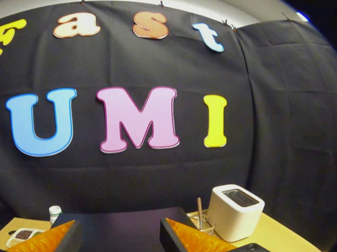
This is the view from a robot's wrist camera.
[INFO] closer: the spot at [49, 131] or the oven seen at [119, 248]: oven seen at [119, 248]
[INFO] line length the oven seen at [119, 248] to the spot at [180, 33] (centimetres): 112.6
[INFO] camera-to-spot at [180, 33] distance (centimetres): 87.9
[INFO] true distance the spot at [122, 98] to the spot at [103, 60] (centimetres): 23.7
